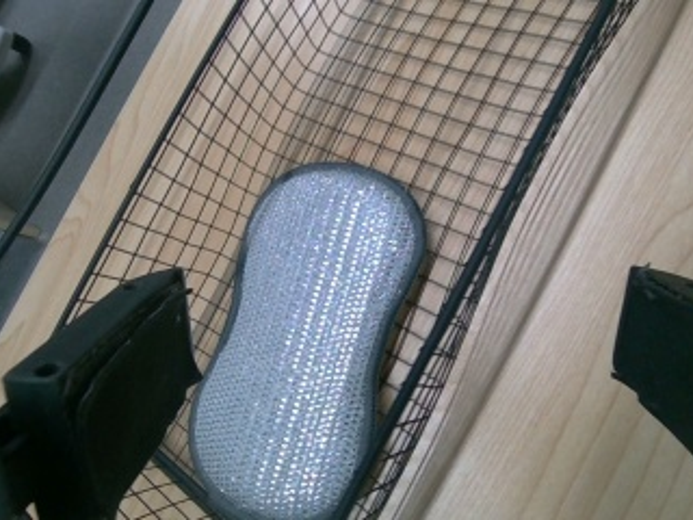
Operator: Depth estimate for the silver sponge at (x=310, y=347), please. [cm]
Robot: 21.9 centimeters
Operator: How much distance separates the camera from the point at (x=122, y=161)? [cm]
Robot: 32.9 centimeters
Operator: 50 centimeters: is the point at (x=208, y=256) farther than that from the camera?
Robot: no
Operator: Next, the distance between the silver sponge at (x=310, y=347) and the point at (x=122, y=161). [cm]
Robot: 20.9 centimeters
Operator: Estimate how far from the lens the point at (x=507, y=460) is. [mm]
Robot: 195 millimeters
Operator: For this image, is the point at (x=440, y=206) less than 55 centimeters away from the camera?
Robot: yes
